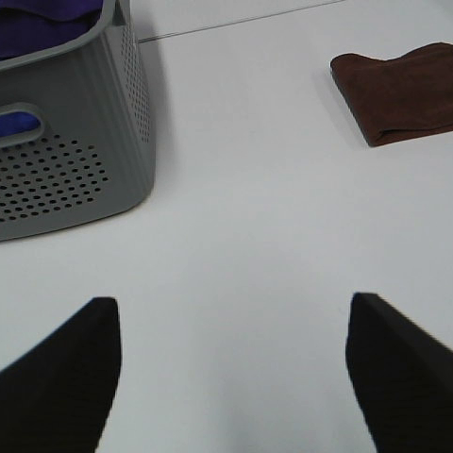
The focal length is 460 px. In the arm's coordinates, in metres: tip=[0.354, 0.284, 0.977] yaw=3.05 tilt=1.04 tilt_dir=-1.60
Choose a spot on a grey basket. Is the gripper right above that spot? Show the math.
Grey basket: at (74, 180)
Spot straight below the gripper: below the picture
Error right in the picture ≈ -0.155 m
Error up in the picture ≈ 0.227 m
Picture right, in the arm's axes = (cos(yaw), sin(yaw)) = (cos(3.05), sin(3.05)) = (-0.996, 0.091)
Picture up, in the arm's axes = (-sin(yaw), cos(yaw)) = (-0.091, -0.996)
Move = error right × picture right + error up × picture up = -0.155 × (-0.996, 0.091) + 0.227 × (-0.091, -0.996) = (0.134, -0.240) m
Goal = tip + move = (0.354, 0.284) + (0.134, -0.240) = (0.488, 0.044) m
Distance to move = √(0.134² + (-0.240)²) = 0.275 m
Lined up (within 0.02 m)? 0.275 ≥ 0.02, so no
